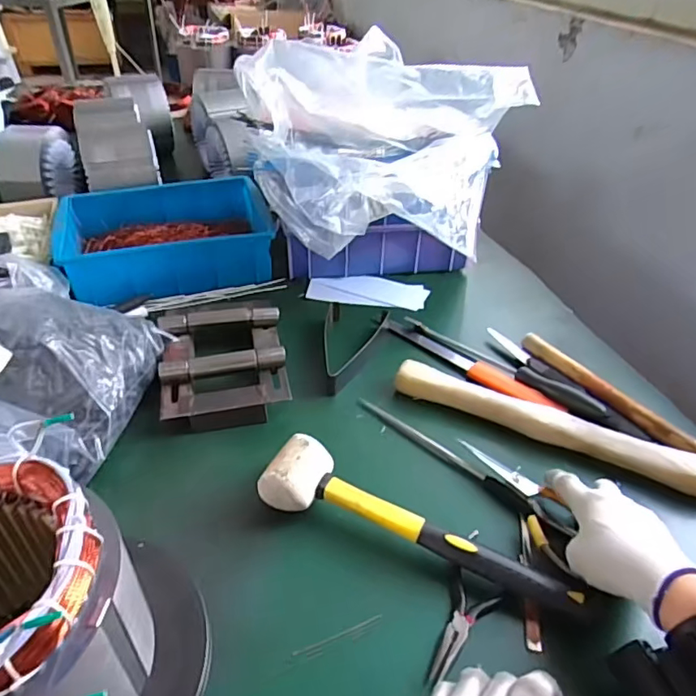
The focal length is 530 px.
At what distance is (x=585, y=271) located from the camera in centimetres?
128.5

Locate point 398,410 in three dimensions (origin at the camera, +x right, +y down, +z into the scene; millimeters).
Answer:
(56, 70, 586)

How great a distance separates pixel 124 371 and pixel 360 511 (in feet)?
0.944

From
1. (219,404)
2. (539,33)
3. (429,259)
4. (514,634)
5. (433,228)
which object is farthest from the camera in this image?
(539,33)

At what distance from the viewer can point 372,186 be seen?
61.3 centimetres

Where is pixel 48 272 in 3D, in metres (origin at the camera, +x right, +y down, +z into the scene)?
(-0.374, -0.094, 0.659)

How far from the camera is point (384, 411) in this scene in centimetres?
58.3

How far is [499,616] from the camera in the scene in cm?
41.8

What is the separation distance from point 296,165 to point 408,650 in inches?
19.85

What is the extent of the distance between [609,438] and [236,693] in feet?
1.340

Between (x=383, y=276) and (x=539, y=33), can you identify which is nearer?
(x=383, y=276)

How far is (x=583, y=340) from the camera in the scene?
71.8 centimetres

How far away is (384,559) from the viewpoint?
1.484ft

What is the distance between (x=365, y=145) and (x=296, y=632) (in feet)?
1.760

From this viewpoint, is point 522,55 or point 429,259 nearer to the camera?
point 429,259

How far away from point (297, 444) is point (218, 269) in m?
0.367

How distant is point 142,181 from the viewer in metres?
0.846

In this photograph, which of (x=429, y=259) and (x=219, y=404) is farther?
(x=429, y=259)

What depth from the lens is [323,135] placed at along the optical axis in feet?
2.090

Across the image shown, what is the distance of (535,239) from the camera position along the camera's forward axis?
1420 millimetres

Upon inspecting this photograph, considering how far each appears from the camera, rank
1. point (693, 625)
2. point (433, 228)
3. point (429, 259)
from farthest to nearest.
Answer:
point (429, 259), point (433, 228), point (693, 625)

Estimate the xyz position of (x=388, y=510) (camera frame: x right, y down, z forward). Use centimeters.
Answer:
(3.5, 13.9, 45.2)
